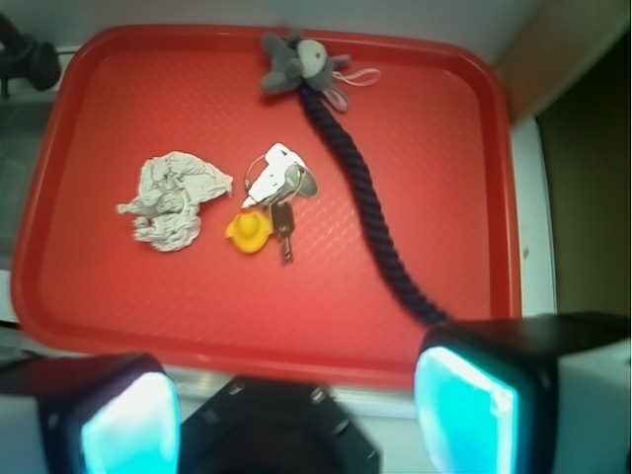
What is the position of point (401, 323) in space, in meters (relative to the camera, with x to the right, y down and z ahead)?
(0.081, 0.065, 0.259)

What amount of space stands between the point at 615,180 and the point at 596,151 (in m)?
0.03

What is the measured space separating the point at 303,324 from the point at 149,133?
0.711 ft

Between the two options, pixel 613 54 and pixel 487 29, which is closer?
pixel 613 54

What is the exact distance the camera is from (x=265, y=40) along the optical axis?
280 millimetres

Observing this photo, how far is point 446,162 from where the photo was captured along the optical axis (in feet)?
0.94

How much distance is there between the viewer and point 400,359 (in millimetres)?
254

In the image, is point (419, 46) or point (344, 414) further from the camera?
point (419, 46)

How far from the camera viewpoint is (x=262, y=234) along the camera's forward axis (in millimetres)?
259

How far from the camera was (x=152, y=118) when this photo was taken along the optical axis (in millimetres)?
292

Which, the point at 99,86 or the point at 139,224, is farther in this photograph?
the point at 99,86

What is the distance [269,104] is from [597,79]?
271mm

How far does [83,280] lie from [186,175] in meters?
0.12

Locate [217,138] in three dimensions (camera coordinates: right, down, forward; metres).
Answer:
(-0.073, -0.092, 0.288)

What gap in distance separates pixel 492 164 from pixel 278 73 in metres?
0.20

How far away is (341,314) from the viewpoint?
260 millimetres

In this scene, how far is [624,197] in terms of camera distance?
0.681 ft

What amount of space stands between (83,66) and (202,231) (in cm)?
21.3

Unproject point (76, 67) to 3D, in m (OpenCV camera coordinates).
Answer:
(-0.219, -0.171, 0.298)

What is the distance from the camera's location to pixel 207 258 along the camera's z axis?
26.7cm

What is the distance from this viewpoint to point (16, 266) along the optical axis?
0.26 meters
